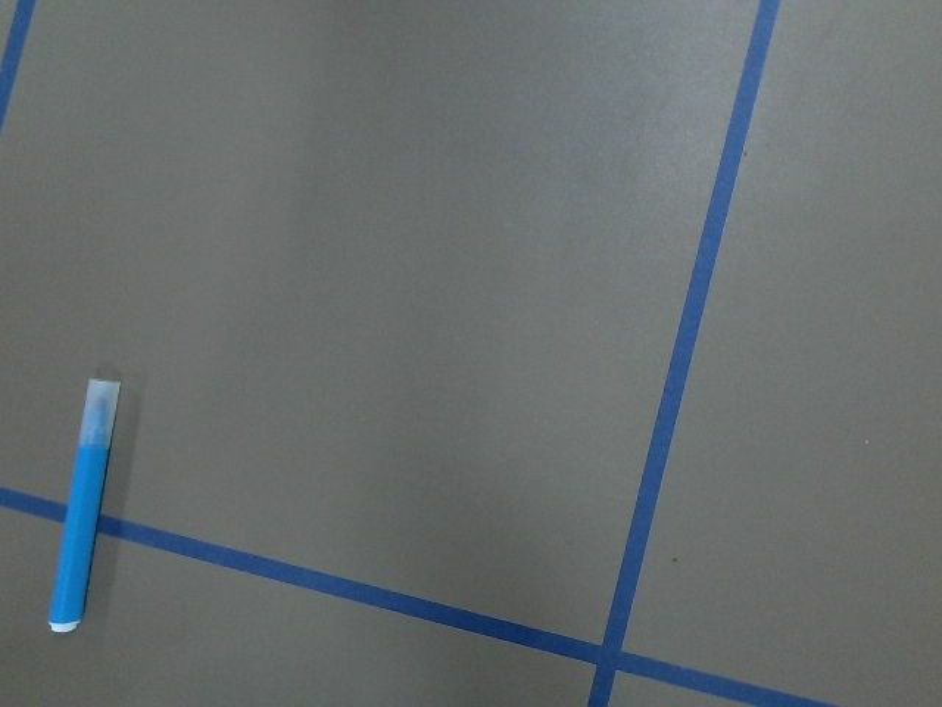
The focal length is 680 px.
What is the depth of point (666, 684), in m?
0.348
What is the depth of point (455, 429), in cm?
35.9
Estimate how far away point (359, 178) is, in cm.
36.9
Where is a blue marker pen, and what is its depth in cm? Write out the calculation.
Pixel: (66, 610)
Edges: (63, 631), (103, 381)
Span in the image = √((103 − 63)² + (631 − 381)²) = 253 px
Physical span ≈ 13.1 cm
Distance from the camera = focal length × physical span ÷ span in the image = 680 × 13.1 ÷ 253 = 35.2 cm
